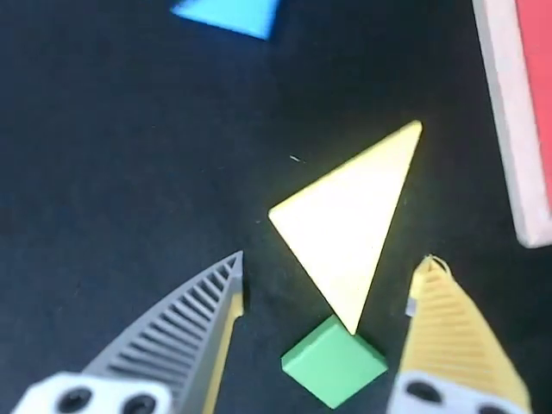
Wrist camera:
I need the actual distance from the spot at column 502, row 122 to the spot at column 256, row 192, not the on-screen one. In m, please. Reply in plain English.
The estimated distance from the spot at column 256, row 192 to the spot at column 502, row 122 is 0.097 metres.

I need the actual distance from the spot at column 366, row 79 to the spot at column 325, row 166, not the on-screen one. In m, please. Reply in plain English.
The estimated distance from the spot at column 325, row 166 to the spot at column 366, row 79 is 0.036 metres.

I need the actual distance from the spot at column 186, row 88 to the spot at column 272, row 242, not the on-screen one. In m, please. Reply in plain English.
The estimated distance from the spot at column 272, row 242 to the spot at column 186, row 88 is 0.074 metres.

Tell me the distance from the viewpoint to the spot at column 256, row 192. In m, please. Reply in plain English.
The camera depth at the spot at column 256, row 192 is 0.166 metres.

